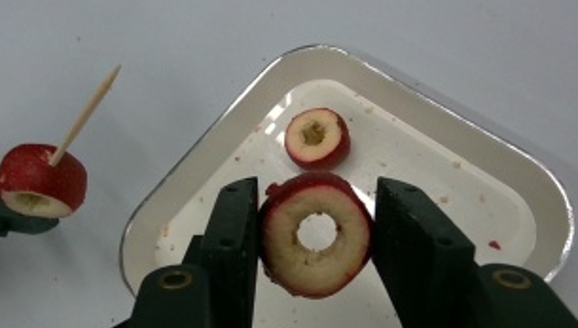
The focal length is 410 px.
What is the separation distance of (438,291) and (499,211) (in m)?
0.108

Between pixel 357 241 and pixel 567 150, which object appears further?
pixel 567 150

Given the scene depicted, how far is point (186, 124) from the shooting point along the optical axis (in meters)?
0.239

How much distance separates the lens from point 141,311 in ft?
0.193

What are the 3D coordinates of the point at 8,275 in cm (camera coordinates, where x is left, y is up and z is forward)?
(16.7, -6.7, 23.7)

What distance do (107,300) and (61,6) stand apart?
253 mm

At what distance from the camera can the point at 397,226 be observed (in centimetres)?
8.6

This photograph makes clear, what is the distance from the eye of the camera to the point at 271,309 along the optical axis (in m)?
0.175

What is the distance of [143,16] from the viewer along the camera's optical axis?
29.4cm

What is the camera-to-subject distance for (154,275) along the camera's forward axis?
68 mm

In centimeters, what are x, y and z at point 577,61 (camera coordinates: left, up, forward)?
(-12.3, 4.4, 17.9)

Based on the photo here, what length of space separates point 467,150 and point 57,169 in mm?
159

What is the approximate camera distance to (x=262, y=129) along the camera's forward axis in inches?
8.51

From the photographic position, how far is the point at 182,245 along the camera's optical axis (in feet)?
0.666

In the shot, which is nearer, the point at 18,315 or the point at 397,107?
the point at 397,107

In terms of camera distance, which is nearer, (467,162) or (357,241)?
(357,241)

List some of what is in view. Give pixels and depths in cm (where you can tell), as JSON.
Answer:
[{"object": "smaller cored red fruit", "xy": [317, 139], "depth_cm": 19.1}, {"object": "ring-shaped red fruit slice", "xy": [289, 260]}, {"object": "steel tray", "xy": [544, 194], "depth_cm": 15.0}]

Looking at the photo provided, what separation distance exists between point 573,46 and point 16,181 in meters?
0.231
